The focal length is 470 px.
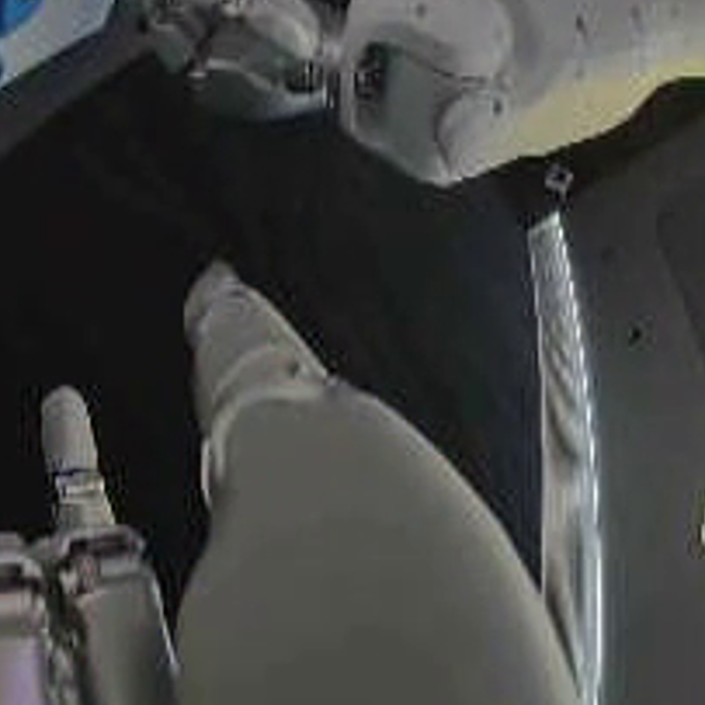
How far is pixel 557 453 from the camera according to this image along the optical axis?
176.2cm

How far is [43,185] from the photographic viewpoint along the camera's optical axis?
347mm

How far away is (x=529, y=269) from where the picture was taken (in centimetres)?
252.4

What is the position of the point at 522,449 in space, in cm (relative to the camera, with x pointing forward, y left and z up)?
(164.4, -60.7, -24.6)

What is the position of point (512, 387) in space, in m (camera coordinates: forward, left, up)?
(1.728, -0.585, -0.082)

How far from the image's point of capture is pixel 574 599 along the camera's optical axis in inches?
54.25

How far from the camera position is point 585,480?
1.630 metres

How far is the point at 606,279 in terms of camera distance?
215.8 centimetres

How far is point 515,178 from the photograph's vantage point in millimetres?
2668

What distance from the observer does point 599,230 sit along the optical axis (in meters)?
2.381

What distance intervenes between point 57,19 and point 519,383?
177.2 cm

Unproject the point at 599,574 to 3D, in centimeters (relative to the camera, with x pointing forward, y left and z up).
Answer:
(139.5, -82.9, -51.0)

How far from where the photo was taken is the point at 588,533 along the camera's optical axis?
150.1 centimetres
